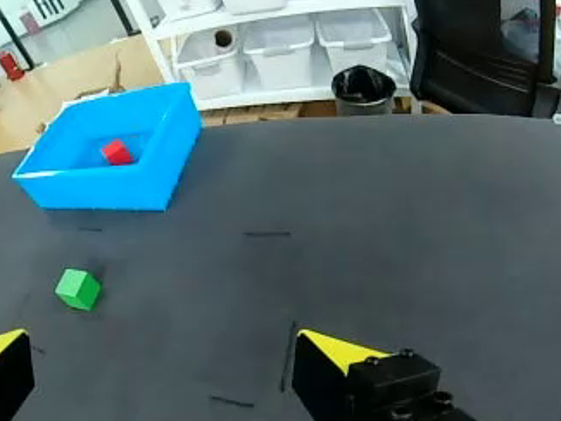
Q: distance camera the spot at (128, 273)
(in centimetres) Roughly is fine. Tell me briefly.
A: In this image, the depth of the spot at (128, 273) is roughly 35 cm.
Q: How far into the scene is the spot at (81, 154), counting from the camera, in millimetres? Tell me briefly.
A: The depth of the spot at (81, 154) is 509 mm.
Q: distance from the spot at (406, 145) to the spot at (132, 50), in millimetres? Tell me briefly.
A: The distance separating the spot at (406, 145) and the spot at (132, 50) is roughly 2898 mm.
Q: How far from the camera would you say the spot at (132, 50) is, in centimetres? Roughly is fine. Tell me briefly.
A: From the viewpoint of this photo, the spot at (132, 50) is 264 cm away.
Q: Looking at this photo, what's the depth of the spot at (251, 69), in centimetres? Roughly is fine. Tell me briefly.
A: In this image, the depth of the spot at (251, 69) is roughly 162 cm.
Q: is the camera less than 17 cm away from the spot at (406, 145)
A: No.
